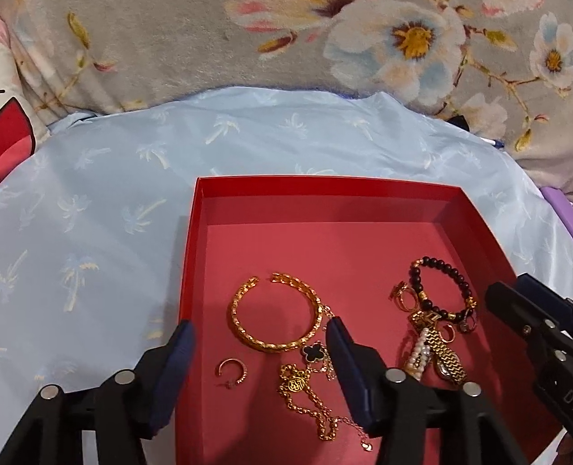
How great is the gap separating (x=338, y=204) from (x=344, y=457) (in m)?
0.187

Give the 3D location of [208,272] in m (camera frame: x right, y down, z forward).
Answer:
(-0.056, 0.029, 0.192)

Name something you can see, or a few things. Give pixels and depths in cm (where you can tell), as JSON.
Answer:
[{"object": "small hoop earring", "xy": [233, 370]}, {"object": "gold watch", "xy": [445, 358], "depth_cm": 15.8}, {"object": "gold bangle", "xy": [275, 313]}, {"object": "dark bead bracelet", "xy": [445, 291]}, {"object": "floral blanket", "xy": [303, 27], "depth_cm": 29.7}, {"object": "black clover", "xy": [314, 353], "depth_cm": 15.8}]

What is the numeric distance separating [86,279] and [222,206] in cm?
12.6

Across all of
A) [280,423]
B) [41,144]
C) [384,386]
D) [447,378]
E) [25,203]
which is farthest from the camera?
[41,144]

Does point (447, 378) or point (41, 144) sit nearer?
point (447, 378)

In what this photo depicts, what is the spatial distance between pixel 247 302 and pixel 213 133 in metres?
0.211

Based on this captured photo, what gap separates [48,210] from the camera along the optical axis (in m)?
0.209

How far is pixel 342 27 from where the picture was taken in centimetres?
29.5

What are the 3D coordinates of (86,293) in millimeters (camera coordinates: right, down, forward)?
(-150, 44, 165)

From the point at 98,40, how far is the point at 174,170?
0.263 m

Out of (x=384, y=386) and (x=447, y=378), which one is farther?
(x=447, y=378)

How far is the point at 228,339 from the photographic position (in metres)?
0.160

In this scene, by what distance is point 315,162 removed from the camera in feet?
0.953

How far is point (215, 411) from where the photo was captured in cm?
12.8

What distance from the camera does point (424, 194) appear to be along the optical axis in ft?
0.758

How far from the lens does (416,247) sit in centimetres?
23.4

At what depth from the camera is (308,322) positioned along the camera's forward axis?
0.576 feet
